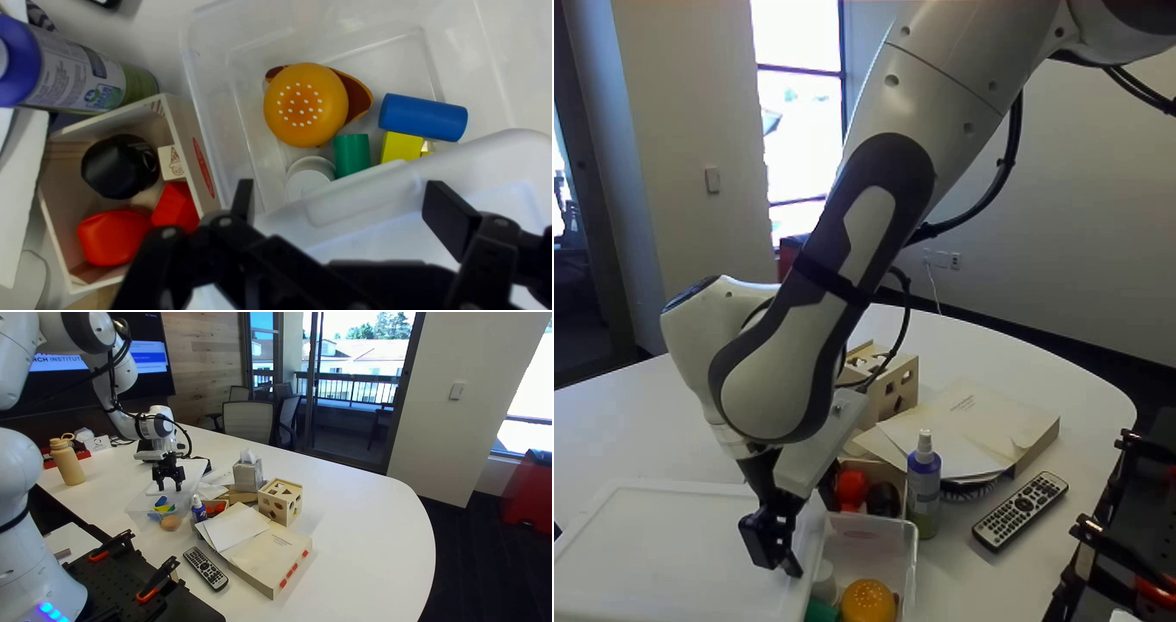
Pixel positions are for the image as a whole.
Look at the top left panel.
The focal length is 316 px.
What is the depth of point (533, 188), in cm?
15.3
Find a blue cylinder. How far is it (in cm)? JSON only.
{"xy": [422, 117], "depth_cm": 24.4}
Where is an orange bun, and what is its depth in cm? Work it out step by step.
Pixel: (303, 105)
Edge pixels: (263, 105), (348, 105)
Apparent size = 348 − 263 = 85 px
Real size ≈ 7.0 cm
Depth = focal length × real size ÷ apparent size = 316 × 7.0 ÷ 85 = 26.0 cm
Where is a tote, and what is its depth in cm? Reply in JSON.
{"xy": [203, 86], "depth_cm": 19.9}
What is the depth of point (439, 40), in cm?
27.4
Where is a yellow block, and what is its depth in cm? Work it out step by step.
Pixel: (401, 146)
Edge pixels: (382, 147), (421, 150)
Apparent size = √((421 − 382)² + (150 − 147)²) = 39 px
Real size ≈ 3.1 cm
Depth = focal length × real size ÷ apparent size = 316 × 3.1 ÷ 39 = 25.1 cm
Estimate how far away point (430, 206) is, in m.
0.153
